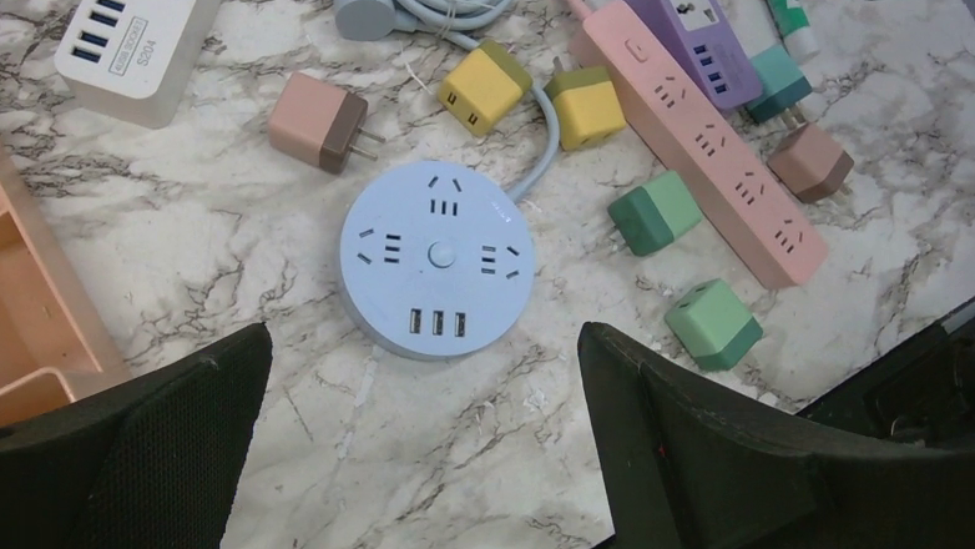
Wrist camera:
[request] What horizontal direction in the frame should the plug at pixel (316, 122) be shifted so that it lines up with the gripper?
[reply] right
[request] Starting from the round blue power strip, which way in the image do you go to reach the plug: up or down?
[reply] up
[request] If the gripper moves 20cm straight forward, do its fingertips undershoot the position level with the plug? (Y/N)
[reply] N.
